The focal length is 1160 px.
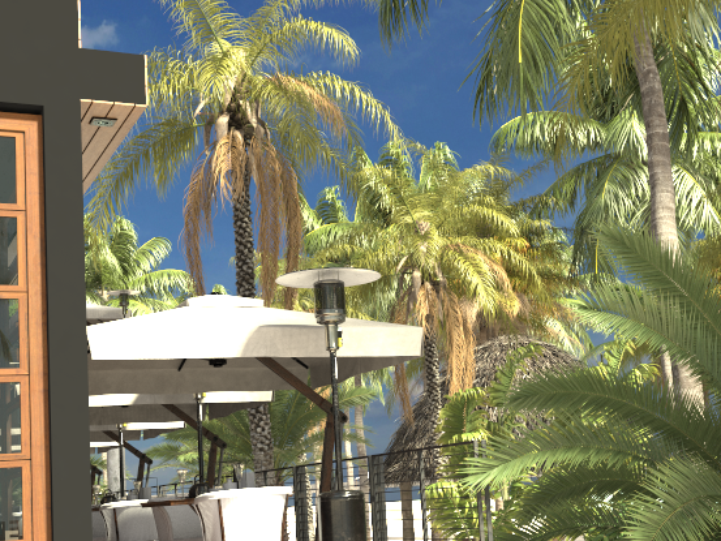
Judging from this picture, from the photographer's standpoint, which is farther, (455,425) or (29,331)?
(455,425)

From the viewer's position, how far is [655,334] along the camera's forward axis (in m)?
7.32

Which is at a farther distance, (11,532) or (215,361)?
(215,361)

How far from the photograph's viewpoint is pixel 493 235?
3426 centimetres

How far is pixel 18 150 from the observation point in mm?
6588

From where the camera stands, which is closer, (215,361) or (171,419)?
(215,361)

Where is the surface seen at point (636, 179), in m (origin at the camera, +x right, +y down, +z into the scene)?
(7.49, -2.49, 30.96)

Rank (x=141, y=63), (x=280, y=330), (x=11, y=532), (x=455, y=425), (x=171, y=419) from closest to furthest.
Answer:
(x=11, y=532) < (x=141, y=63) < (x=280, y=330) < (x=171, y=419) < (x=455, y=425)

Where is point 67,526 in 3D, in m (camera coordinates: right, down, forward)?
(-1.53, 1.35, 6.20)

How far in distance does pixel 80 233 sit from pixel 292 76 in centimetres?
1742

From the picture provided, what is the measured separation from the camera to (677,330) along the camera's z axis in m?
7.44

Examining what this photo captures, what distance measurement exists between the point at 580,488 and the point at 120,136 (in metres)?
4.52

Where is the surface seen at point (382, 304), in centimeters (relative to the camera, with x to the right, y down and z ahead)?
(83, 125, 4241)

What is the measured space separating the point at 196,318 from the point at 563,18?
8867 mm

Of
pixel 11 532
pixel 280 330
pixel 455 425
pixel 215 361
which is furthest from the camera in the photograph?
pixel 455 425

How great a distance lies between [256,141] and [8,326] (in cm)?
1728

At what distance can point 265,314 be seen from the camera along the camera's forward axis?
8.61 metres

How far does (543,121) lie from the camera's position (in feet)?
106

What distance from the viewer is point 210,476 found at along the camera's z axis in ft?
40.2

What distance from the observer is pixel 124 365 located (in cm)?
989

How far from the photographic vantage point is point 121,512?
10.8 meters

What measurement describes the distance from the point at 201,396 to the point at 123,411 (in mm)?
2955

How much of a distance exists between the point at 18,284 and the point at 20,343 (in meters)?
0.32
